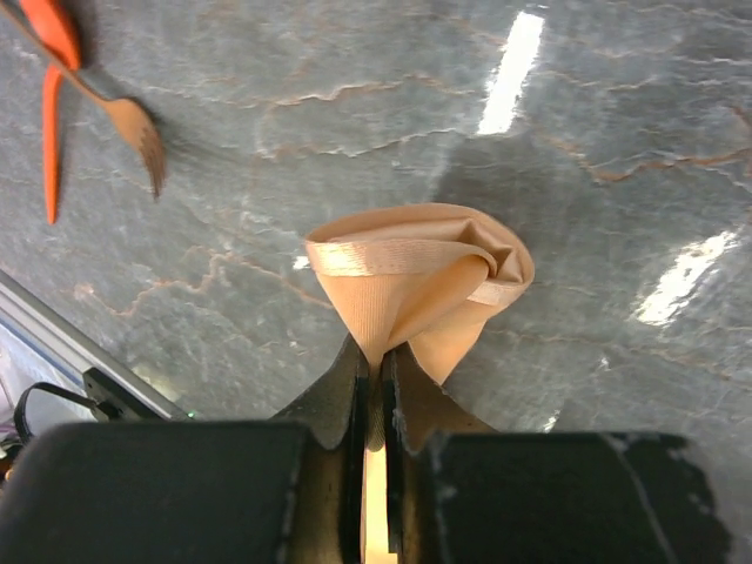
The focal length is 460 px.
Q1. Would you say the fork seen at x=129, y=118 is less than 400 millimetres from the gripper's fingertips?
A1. yes

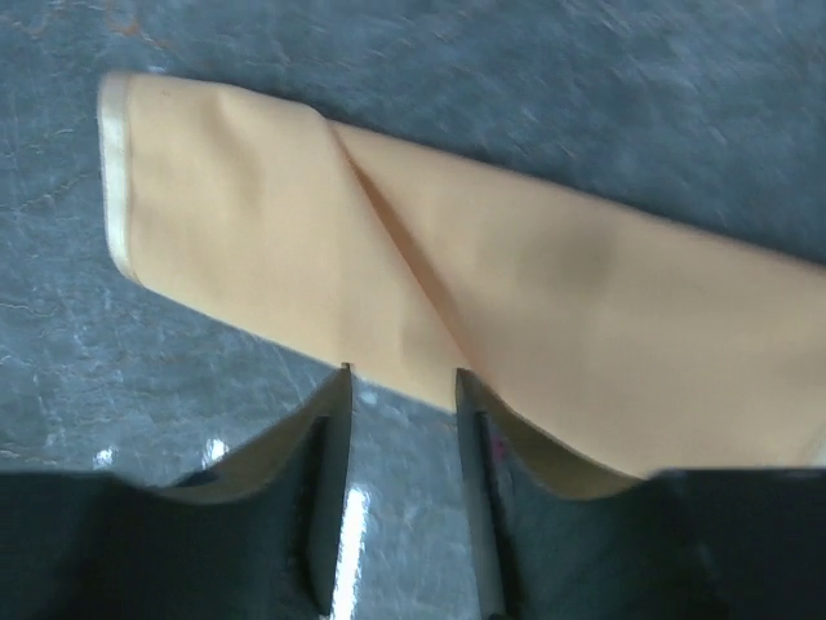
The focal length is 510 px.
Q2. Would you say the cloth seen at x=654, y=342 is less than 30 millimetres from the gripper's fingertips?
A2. no

